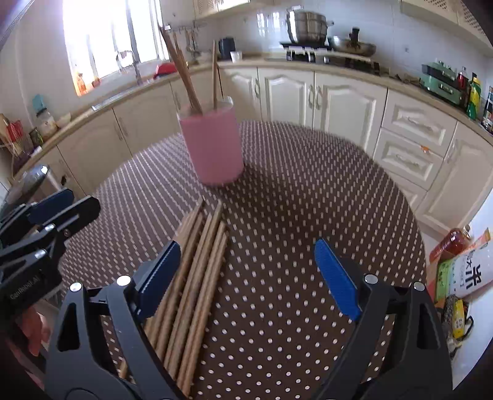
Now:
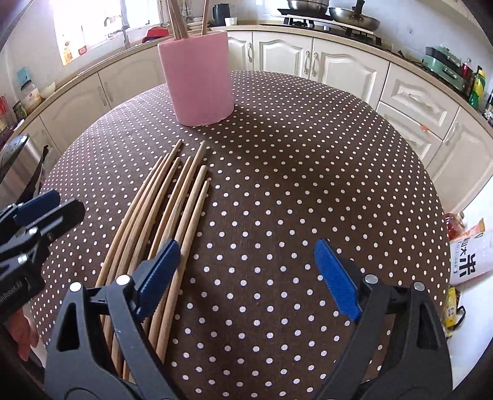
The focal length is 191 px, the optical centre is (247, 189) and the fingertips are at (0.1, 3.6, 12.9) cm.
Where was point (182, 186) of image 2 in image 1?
[206, 237]
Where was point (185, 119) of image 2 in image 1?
[204, 179]
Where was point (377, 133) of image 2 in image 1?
[371, 185]
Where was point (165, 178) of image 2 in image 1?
[192, 230]
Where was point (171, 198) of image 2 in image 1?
[198, 246]
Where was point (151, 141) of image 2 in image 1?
[176, 195]
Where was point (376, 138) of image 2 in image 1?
[370, 190]
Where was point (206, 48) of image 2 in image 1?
[217, 123]
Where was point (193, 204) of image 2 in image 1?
[216, 252]
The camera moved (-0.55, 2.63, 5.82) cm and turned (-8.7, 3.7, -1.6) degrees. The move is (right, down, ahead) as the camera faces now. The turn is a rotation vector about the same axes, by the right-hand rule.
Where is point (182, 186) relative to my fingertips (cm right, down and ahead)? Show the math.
Match in image 1: (206, 237)
Lens distortion: too large to triangulate
Depth ≈ 15.5 cm
Right of the camera ≈ -5.6 cm
Down from the camera ≈ -0.3 cm
From the fingertips = (right, down, depth) - fingertips = (-5.6, -0.3, 15.5) - (0.1, 3.6, 12.9) = (-5.7, -3.9, 2.6) cm
If I closed now, would that point be between the fingertips? no
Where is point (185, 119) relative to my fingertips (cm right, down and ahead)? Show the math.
Match in image 1: (204, 179)
Lens distortion: too large to triangulate
Depth ≈ 21.6 cm
Right of the camera ≈ -7.7 cm
Down from the camera ≈ -8.7 cm
From the fingertips = (right, down, depth) - fingertips = (-7.7, -8.7, 21.6) - (0.1, 3.6, 12.9) = (-7.8, -12.3, 8.7) cm
If I closed now, would that point be between the fingertips? no
